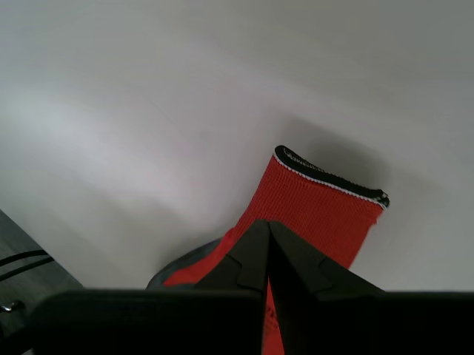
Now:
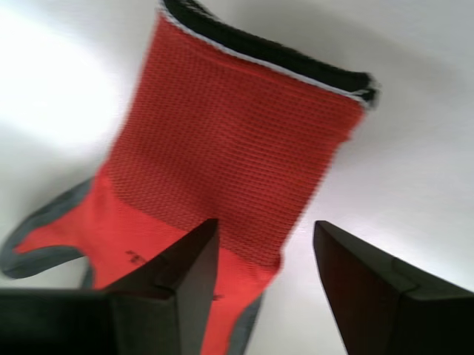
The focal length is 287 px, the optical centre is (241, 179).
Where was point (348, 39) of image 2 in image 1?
[369, 169]
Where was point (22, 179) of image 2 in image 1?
[165, 239]
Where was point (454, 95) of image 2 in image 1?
[435, 200]
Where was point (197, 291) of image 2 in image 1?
on the gripper
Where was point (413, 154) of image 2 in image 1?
[416, 234]
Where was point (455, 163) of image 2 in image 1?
[444, 240]
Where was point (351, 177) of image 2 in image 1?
[378, 247]
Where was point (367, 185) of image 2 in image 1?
[389, 253]
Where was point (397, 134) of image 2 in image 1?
[404, 222]
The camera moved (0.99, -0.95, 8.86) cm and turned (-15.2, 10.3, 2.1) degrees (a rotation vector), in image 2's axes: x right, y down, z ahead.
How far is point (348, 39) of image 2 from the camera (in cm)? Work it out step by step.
Match in image 1: (369, 169)
Lens distortion: small
Without the rotation = (369, 169) rotated by (15.2, -10.3, -2.1) degrees = (313, 89)
Disparity in y = 89 - 39 = 50 px
Pixels from centre = 89 - 179 = -90 px
Depth = (focal length * move down - pixels from centre * move ahead) / disparity = (287 * (-0.95) - (-90) * 8.86) / 50 = (-272.65 - (-797.4)) / 50 = 524.75 / 50 = 10.5 cm
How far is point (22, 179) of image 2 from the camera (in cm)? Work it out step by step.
Match in image 1: (165, 239)
Lens distortion: small
Without the rotation = (165, 239) rotated by (15.2, -10.3, -2.1) degrees = (110, 167)
Disparity in x = 110 - 22 = 88 px
Pixels from centre = 110 - 241 = -131 px
Depth = (focal length * move right - pixels from centre * move ahead) / disparity = (287 * 0.99 - (-131) * 8.86) / 88 = (284.13 - (-1160.66)) / 88 = 1444.79 / 88 = 16.4 cm
